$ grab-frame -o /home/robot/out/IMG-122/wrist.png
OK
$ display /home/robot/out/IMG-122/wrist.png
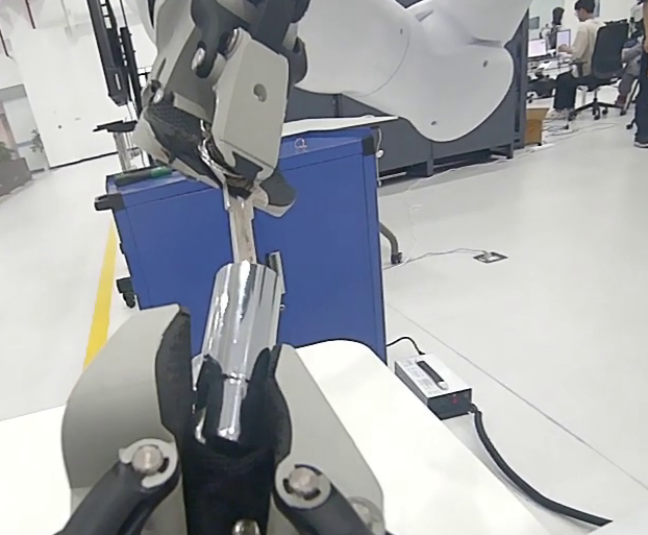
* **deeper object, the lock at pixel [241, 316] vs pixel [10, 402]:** pixel [10, 402]
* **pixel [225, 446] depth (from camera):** 0.10 metres
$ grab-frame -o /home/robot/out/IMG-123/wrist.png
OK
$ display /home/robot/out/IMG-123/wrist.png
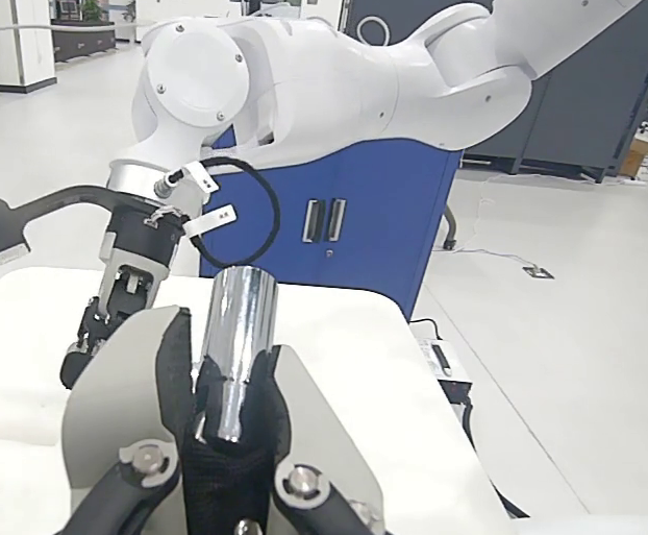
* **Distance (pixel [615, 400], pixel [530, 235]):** 1.65 metres
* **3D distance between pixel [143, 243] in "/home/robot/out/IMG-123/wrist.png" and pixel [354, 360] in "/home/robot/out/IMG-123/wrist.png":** 0.35 metres
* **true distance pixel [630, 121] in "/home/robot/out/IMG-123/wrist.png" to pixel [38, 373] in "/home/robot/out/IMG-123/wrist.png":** 5.24 metres
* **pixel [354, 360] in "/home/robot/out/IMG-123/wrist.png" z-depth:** 0.63 metres
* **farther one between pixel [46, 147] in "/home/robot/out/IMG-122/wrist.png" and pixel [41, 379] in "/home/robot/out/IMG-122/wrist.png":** pixel [46, 147] in "/home/robot/out/IMG-122/wrist.png"
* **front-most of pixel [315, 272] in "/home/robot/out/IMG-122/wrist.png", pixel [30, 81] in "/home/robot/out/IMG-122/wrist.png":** pixel [315, 272] in "/home/robot/out/IMG-122/wrist.png"
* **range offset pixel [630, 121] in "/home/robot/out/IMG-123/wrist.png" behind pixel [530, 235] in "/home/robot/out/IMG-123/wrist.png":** 1.40 metres
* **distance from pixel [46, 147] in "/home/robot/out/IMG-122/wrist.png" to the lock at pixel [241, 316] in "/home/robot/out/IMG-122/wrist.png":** 7.85 metres
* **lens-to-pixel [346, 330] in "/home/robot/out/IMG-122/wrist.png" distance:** 1.35 metres
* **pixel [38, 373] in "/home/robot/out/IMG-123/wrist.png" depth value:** 0.49 metres
